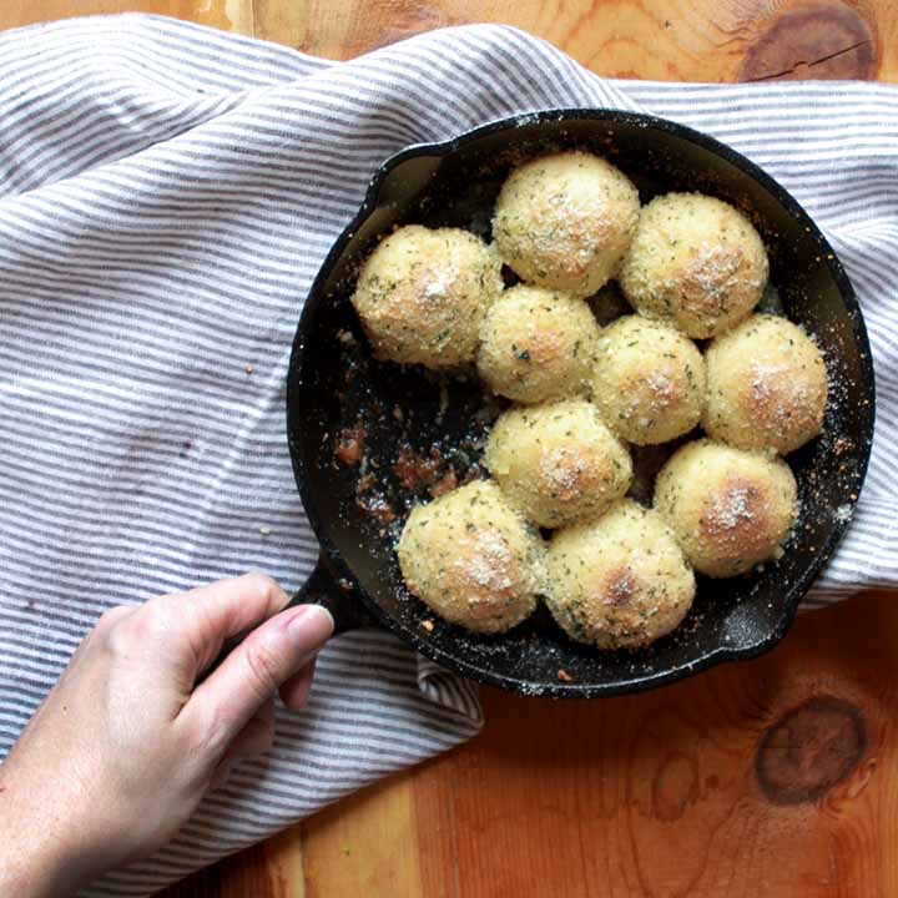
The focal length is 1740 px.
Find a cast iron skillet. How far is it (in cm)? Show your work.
Position in the image: (462, 408)
Endpoints: (297, 478), (861, 328)
Apparent size = sqrt((861 - 297)^2 + (478 - 328)^2) = 584 px
Actual size ≈ 20.6 cm
Depth = focal length * actual size / apparent size = 1740 * 20.6 / 584 = 61.4 cm
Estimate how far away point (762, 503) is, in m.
0.601
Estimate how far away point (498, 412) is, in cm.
62.8
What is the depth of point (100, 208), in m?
0.615
